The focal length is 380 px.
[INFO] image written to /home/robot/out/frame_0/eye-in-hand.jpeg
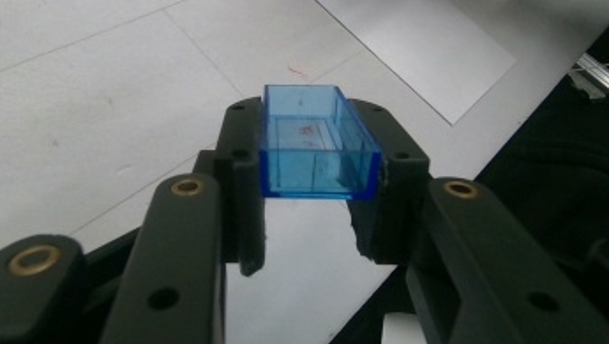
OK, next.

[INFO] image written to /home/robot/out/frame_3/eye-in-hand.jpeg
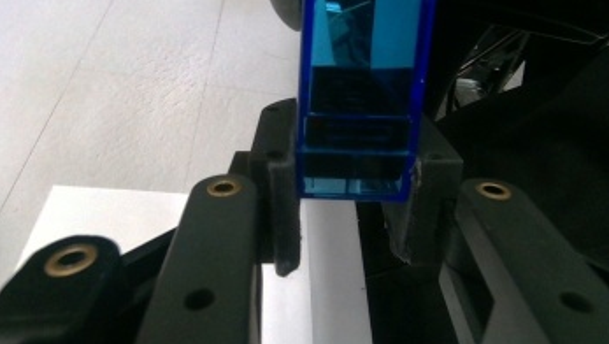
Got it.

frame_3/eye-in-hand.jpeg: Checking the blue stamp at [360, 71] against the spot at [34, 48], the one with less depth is the blue stamp at [360, 71].
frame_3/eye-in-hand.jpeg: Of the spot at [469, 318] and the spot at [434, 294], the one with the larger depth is the spot at [434, 294].
